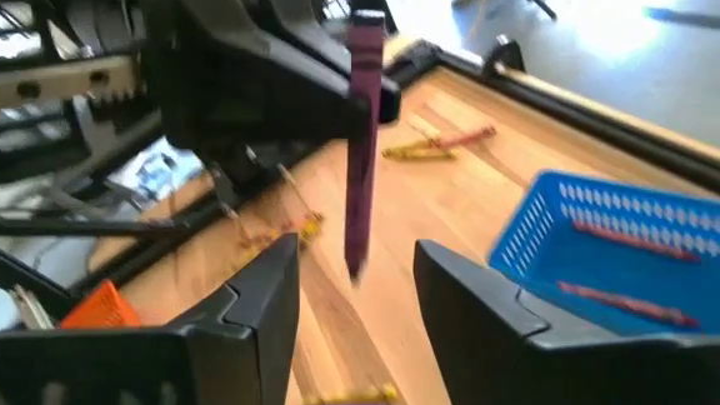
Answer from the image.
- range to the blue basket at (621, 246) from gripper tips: 0.34 meters
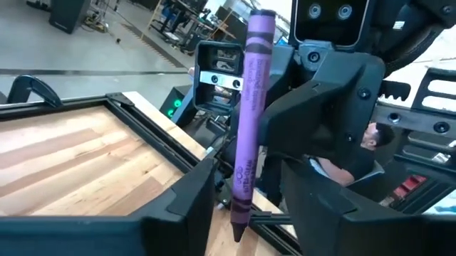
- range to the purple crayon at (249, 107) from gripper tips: 0.04 meters
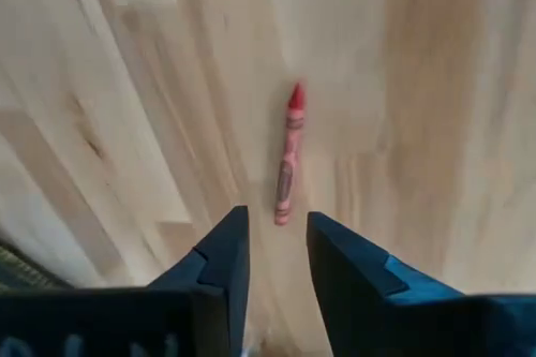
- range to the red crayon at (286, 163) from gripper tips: 0.09 meters
